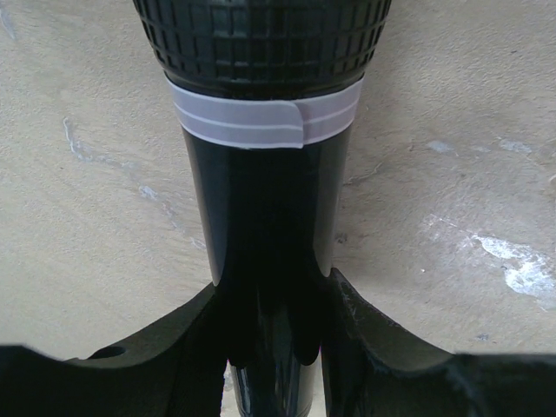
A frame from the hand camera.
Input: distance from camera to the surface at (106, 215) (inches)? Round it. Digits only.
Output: 7
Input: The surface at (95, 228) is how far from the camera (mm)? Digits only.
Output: 175
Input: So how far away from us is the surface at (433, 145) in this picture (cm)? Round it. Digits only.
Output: 12
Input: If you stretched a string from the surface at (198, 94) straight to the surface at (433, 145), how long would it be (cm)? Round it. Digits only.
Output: 8
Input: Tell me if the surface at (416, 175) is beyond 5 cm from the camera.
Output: Yes.
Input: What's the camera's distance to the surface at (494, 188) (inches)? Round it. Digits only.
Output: 5
